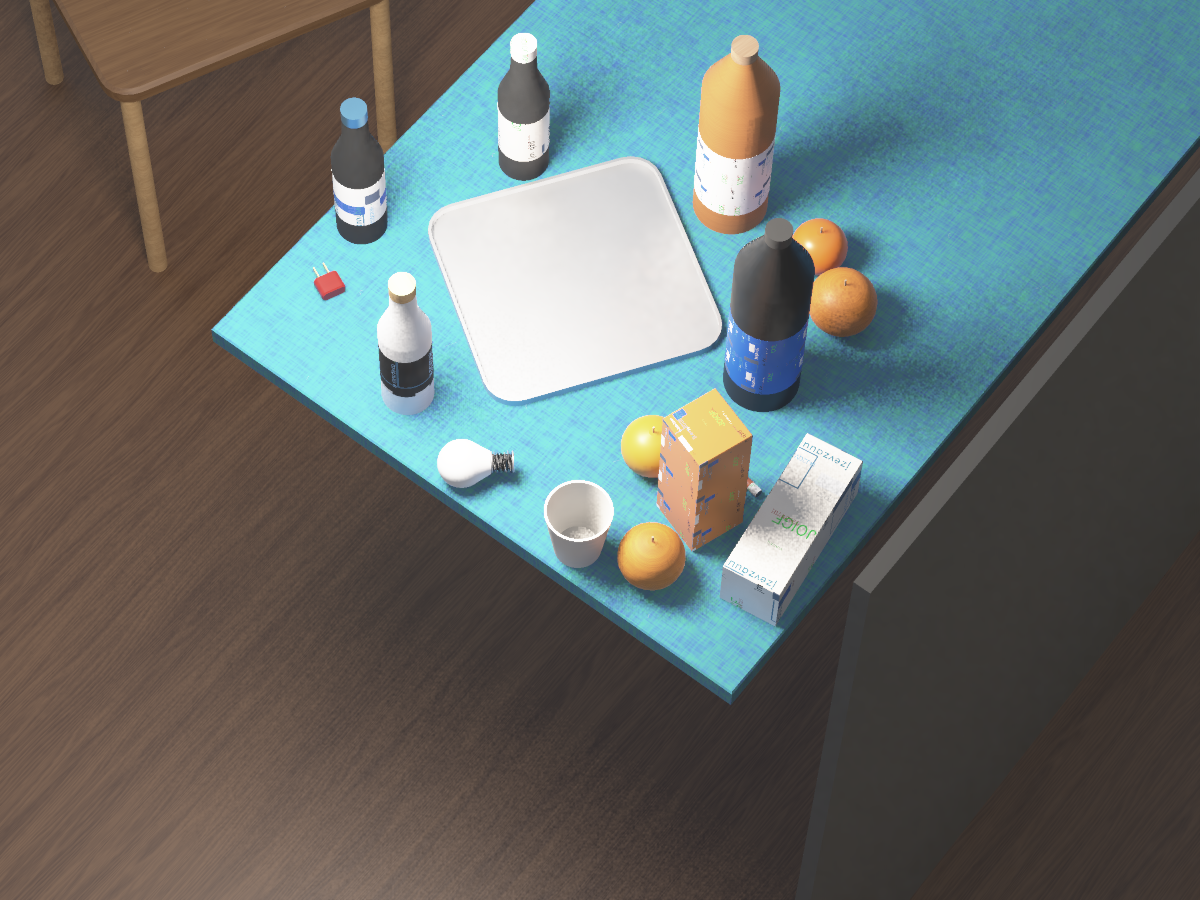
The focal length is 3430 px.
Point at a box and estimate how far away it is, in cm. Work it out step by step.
Pixel: (703, 469)
Endpoints: (659, 466), (747, 473)
Size in the image = √((747 - 659)² + (473 - 466)²) = 88 px
True size ≈ 9.8 cm
Distance from the camera = focal length × true size / size in the image = 3430 × 9.8 / 88 = 382.0 cm
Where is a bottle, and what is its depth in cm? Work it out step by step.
Pixel: (405, 349)
Endpoints: (378, 344), (431, 342)
Size in the image = √((431 - 378)² + (344 - 342)²) = 53 px
True size ≈ 5.9 cm
Distance from the camera = focal length × true size / size in the image = 3430 × 5.9 / 53 = 381.8 cm
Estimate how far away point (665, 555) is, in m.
3.732
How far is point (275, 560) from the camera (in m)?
4.837
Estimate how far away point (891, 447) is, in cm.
387.8
